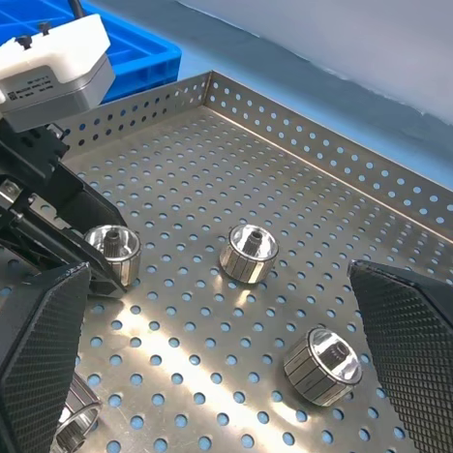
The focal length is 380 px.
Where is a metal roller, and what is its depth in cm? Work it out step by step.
Pixel: (250, 252)
Edges: (237, 280), (261, 227)
Span in pixels = √((261 - 237)² + (280 - 227)²) = 58 px
True span ≈ 4.1 cm
Distance from the camera = focal length × true span / span in pixels = 380 × 4.1 / 58 = 26.9 cm
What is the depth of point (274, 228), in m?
0.31
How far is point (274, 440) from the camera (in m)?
0.19
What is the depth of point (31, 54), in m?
0.13
